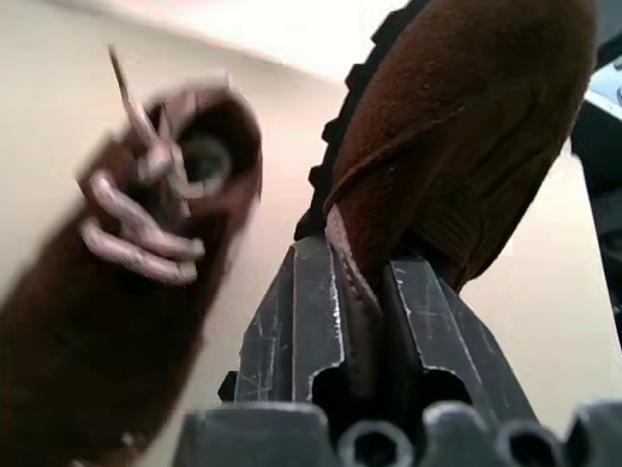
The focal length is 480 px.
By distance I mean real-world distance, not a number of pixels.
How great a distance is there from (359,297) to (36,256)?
14.6 cm

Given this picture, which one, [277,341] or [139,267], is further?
[139,267]

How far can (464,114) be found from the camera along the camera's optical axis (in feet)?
0.285

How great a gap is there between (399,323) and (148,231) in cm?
10.8

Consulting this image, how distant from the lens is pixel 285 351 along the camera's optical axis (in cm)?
6.4

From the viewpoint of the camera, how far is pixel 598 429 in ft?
0.161

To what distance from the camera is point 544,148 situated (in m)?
0.102

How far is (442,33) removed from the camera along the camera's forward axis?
89mm

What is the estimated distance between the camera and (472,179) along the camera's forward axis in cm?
9.8

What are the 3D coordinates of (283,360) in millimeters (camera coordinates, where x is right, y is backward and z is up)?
(-4, -62, -17)

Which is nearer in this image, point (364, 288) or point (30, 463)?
point (364, 288)

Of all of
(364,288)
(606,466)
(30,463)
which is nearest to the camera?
(606,466)

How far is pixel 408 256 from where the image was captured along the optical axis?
91 millimetres

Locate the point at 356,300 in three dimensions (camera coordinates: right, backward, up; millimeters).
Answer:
(7, -78, -11)

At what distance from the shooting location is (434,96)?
0.087 metres

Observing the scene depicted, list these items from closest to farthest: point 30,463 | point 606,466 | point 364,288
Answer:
1. point 606,466
2. point 364,288
3. point 30,463

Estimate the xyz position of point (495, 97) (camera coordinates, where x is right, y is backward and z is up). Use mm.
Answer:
(35, -88, 25)

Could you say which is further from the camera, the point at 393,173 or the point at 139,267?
the point at 139,267

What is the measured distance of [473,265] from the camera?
11.1cm

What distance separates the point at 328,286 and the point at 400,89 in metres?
0.041

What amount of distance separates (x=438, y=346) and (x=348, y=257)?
0.025m

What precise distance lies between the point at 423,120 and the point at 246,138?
0.126 meters
